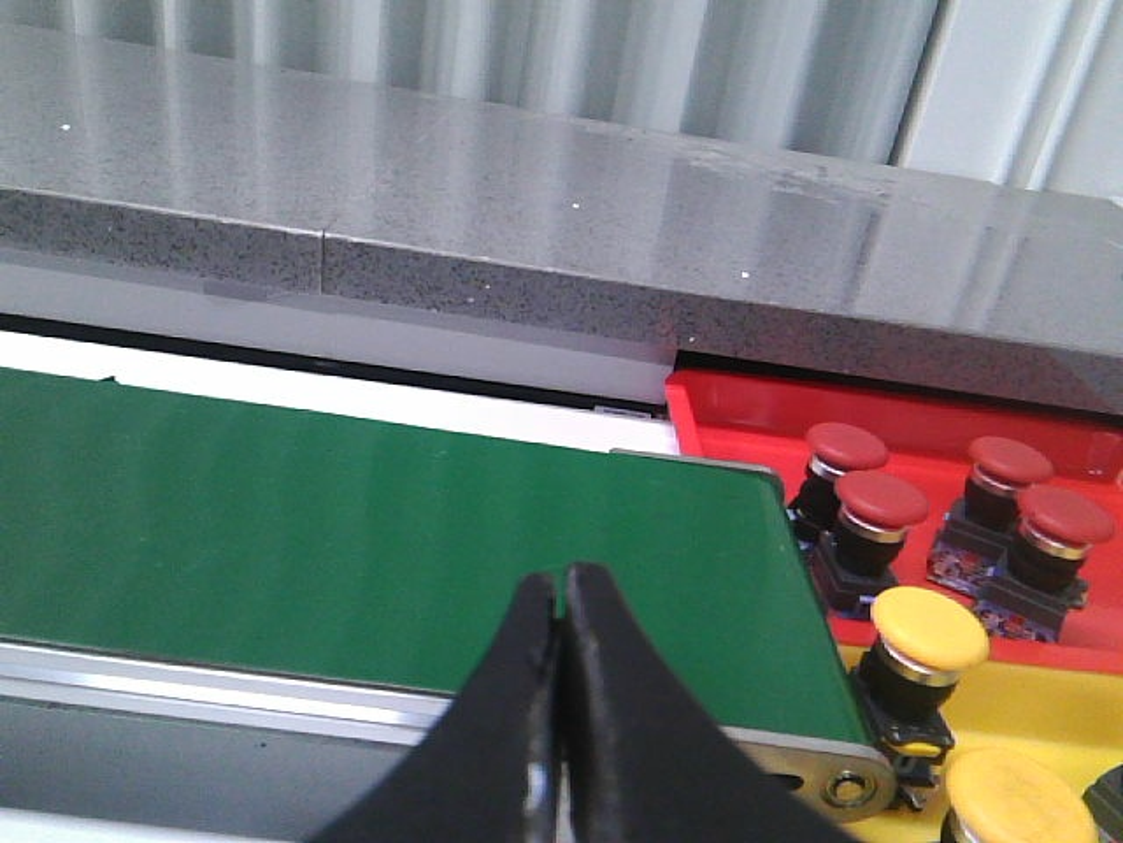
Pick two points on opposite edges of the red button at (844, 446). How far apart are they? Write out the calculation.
True span ≈ 3.5 cm
Opposite edges: (811, 446), (885, 446)
Apparent span = 885 − 811 = 74 px
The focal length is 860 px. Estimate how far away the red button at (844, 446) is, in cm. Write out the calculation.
Distance = focal length × true span ÷ apparent span = 860 × 3.5 ÷ 74 = 40.7 cm
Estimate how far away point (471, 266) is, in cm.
51.2
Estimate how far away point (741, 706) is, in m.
0.258
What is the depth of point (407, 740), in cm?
25.0
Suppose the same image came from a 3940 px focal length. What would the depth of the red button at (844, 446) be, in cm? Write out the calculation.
Distance = focal length × true span ÷ apparent span = 3940 × 3.5 ÷ 74 = 186.4 cm
